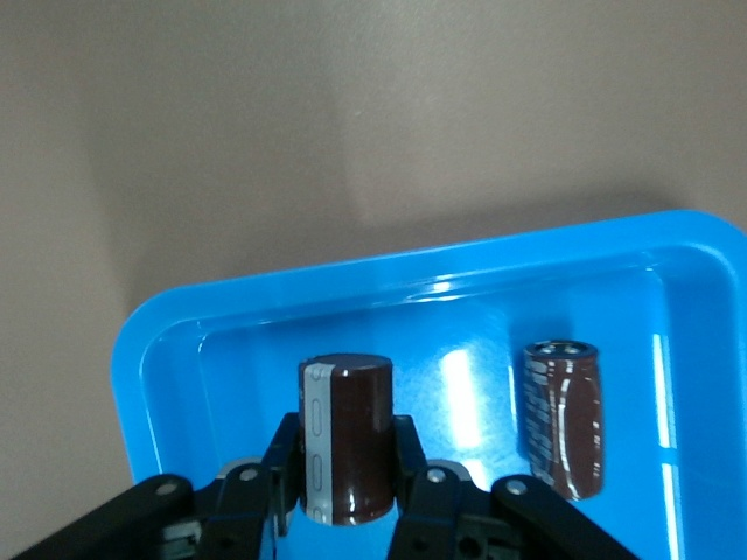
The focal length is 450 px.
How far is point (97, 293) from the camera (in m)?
0.20
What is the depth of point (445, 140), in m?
0.20
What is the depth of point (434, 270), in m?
0.17
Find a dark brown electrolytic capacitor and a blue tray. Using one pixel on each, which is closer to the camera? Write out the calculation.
Dark brown electrolytic capacitor: pixel (343, 387), depth ≈ 12.9 cm
Blue tray: pixel (647, 288), depth ≈ 20.4 cm
Comparison: 12.9 < 20.4
Answer: dark brown electrolytic capacitor
